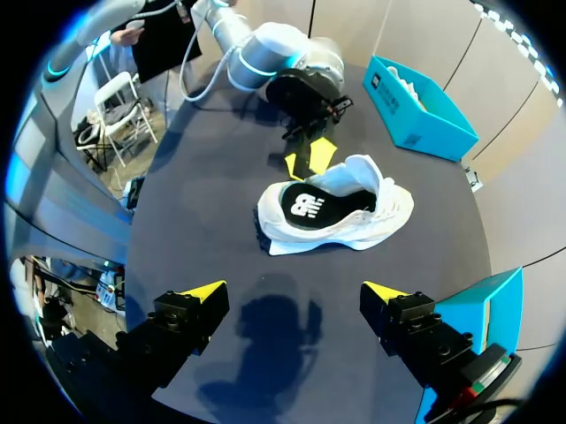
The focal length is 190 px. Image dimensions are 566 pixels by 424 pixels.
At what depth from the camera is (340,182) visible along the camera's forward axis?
0.26 meters

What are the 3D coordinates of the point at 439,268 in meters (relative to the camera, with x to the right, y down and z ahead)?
(0.320, 0.116, 0.312)

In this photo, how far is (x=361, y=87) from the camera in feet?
1.78

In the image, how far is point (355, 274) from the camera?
301mm

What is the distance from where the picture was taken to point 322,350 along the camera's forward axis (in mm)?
248

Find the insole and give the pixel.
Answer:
(309,205)

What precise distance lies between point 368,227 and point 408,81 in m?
0.71

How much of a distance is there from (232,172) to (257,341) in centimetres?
31.8

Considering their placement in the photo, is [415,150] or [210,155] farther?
[415,150]

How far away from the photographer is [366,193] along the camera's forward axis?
0.26 meters

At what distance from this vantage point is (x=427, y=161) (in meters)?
0.43

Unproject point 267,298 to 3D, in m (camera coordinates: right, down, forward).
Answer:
(-0.045, 0.130, 0.277)

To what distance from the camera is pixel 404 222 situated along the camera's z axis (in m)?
0.29

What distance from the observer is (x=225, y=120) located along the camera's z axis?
41.5 centimetres

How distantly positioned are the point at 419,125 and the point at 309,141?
329mm

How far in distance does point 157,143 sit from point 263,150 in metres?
1.64

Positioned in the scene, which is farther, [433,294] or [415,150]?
[415,150]
